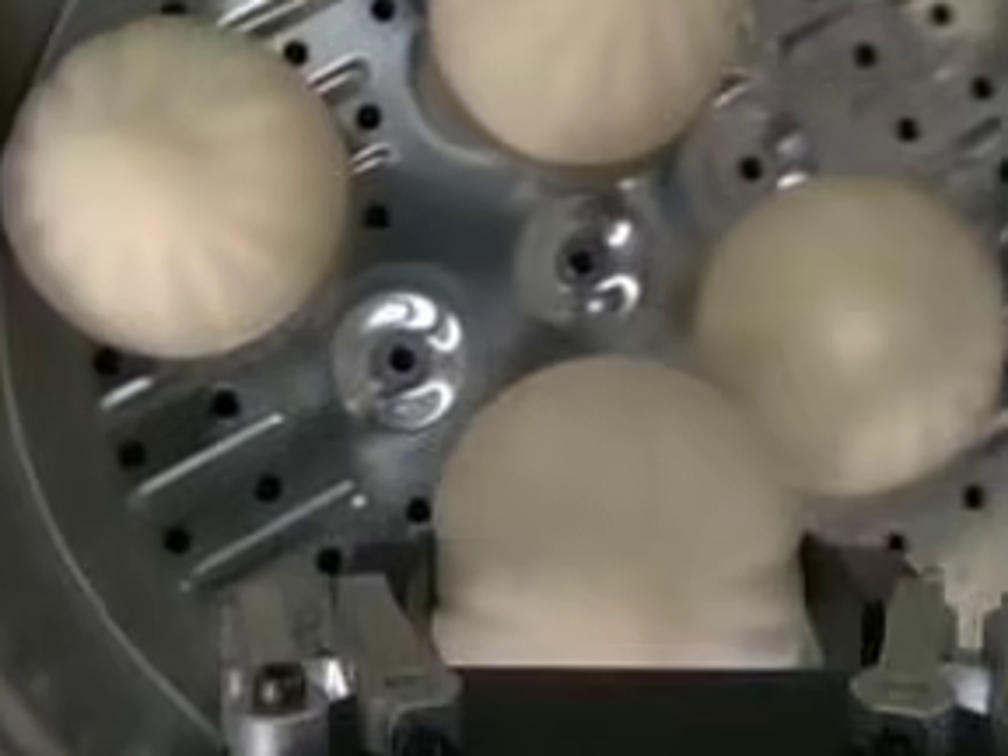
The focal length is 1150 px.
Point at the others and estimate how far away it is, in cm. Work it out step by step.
Location: (173, 183)
Opposite edges: (55, 71), (293, 309)
Apparent size = √((293 − 55)² + (309 − 71)²) = 337 px
Physical size ≈ 7.1 cm
Distance from the camera = focal length × physical size ÷ apparent size = 1150 × 7.1 ÷ 337 = 24.2 cm
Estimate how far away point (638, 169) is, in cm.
29.3
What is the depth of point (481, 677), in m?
0.166
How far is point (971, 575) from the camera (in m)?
0.291
